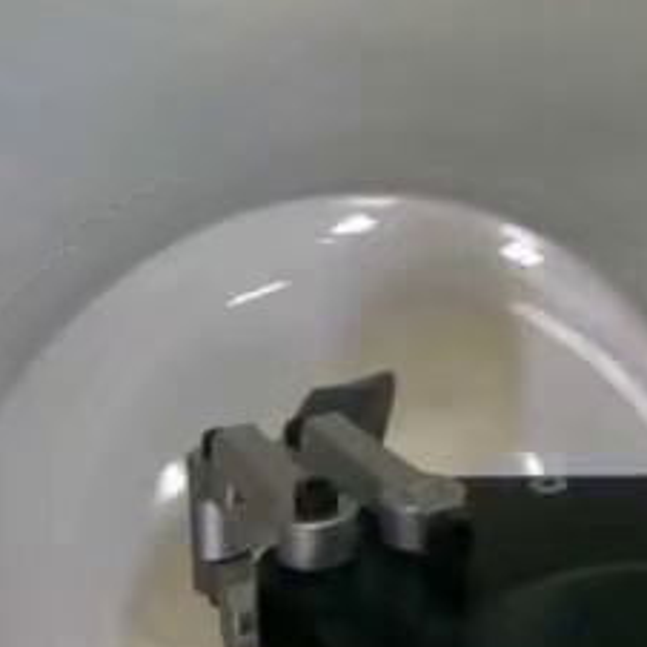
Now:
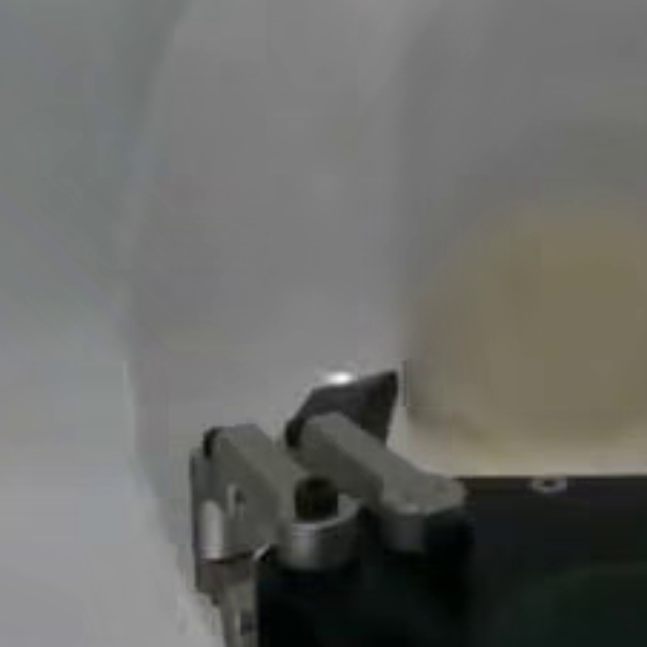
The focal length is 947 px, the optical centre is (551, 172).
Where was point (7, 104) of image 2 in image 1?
out of view
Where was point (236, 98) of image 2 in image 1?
[21, 449]
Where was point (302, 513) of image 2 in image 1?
on the gripper
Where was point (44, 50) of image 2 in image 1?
out of view
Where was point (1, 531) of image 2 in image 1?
out of view
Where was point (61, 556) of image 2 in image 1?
out of view
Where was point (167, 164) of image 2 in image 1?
out of view
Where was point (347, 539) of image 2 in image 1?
on the gripper
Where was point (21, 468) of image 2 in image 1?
out of view
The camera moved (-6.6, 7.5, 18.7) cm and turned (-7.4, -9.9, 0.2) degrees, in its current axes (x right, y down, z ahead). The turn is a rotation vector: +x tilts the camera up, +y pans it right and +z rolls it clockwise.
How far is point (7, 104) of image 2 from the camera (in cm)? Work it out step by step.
In image 1: out of view, so can't triangulate
Depth ≈ 22.7 cm
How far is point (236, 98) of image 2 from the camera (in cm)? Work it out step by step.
In image 1: (21, 449)
Lens distortion: small
Without the rotation = (21, 449) rotated by (7.4, 9.9, -0.2) degrees = (230, 306)
Shift in y = 306 - 98 = 208 px
Pixels from centre = 306 - 172 = 134 px
Depth = (focal length * move down - pixels from centre * move ahead) / shift = (947 * 7.5 - 134 * 18.7) / 208 = (7102.5 - 2505.8) / 208 = 4596.7 / 208 = 22.1 cm
